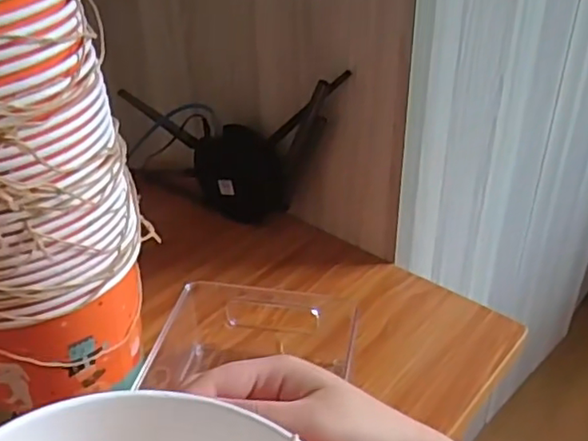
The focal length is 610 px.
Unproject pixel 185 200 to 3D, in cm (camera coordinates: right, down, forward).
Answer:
(-13.3, -2.4, 75.4)

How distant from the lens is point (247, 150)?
70.7 centimetres

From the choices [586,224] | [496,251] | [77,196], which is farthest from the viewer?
[586,224]

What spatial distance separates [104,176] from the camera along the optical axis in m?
0.42

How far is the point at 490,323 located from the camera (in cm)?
58.9

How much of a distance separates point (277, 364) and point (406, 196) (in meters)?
0.36

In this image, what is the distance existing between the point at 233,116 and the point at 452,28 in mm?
280

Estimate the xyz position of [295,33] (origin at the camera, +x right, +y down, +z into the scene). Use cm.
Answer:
(0.2, -19.0, 62.5)

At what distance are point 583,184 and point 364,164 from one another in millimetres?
664

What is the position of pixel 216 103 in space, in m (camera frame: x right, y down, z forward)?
(-0.095, -0.145, 0.758)

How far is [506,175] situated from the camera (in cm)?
83.8

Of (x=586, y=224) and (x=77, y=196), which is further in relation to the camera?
(x=586, y=224)

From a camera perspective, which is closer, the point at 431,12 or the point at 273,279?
the point at 431,12

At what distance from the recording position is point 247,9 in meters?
0.66

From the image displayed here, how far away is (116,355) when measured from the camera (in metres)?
0.49

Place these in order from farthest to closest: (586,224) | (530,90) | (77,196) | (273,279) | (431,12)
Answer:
(586,224)
(530,90)
(273,279)
(431,12)
(77,196)

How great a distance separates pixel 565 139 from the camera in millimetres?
975

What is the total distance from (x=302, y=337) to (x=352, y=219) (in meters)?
0.18

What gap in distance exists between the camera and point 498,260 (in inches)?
38.01

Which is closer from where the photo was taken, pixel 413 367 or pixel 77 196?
pixel 77 196

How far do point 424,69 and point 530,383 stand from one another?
104.5 cm

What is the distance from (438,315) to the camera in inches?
23.67

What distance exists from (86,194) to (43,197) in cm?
3.2
